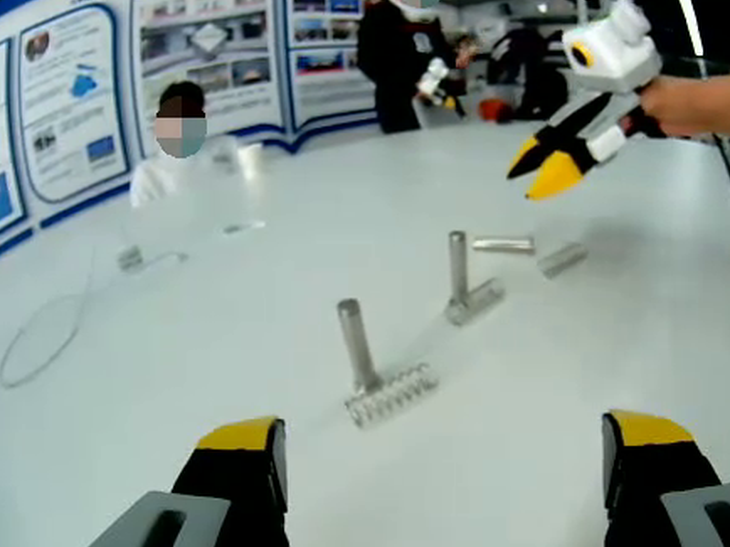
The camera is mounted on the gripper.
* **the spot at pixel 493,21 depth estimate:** 83.8 in
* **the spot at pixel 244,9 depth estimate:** 66.5 in
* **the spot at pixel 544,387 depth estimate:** 6.9 in
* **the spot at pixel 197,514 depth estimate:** 2.4 in
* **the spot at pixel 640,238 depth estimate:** 11.9 in
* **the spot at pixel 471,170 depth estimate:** 24.9 in
